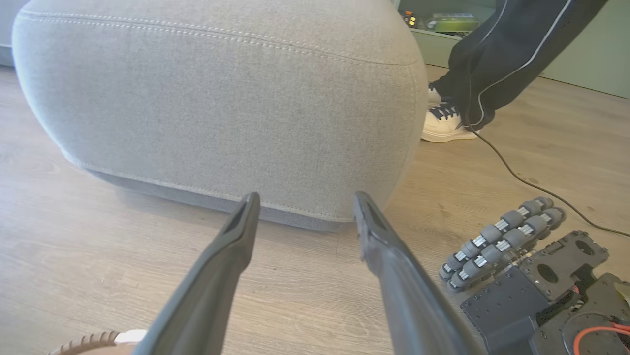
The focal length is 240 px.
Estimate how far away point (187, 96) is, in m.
0.269
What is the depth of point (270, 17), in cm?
25.6
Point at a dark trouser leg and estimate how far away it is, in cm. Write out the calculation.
Pixel: (501, 54)
Edges: (497, 23), (543, 68)
Apparent span = sqrt((543 - 497)^2 + (68 - 23)^2) = 64 px
Actual span: about 16.4 cm
Distance from the camera = focal length * actual span / apparent span = 240 * 16.4 / 64 = 61.5 cm
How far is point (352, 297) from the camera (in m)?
0.392
